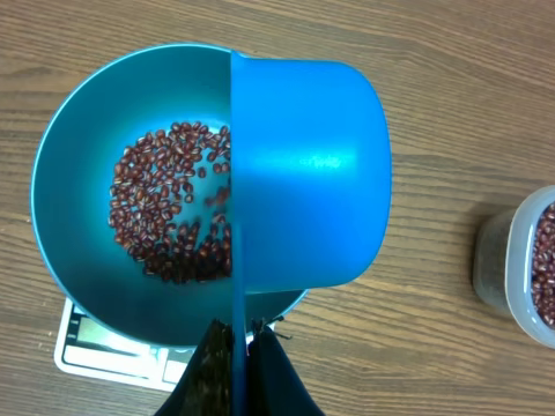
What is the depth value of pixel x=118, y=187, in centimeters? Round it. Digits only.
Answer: 25
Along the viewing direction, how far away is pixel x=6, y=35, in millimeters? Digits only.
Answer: 282
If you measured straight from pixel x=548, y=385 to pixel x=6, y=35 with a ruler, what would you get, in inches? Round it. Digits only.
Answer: 22
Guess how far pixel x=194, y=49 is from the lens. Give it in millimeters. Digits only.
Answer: 207
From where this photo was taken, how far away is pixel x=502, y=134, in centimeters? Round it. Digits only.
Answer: 36
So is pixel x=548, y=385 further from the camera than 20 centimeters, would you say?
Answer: Yes.
